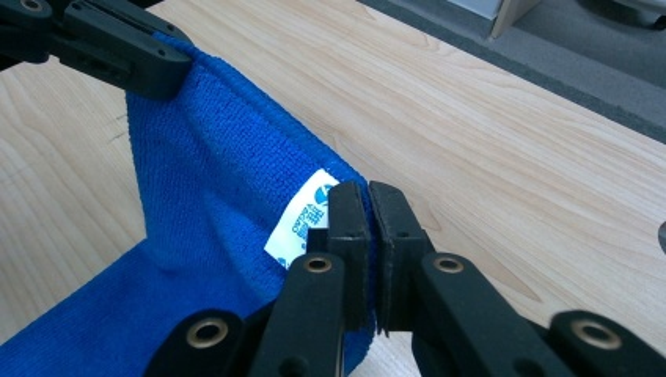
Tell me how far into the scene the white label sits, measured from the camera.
Approximately 96 millimetres.
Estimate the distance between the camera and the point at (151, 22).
It's about 132 millimetres away.
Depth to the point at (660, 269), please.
Its depth is about 218 millimetres.
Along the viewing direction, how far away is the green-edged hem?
I don't see the green-edged hem anywhere in the frame.
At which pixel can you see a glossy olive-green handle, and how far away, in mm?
I don't see the glossy olive-green handle anywhere in the frame.
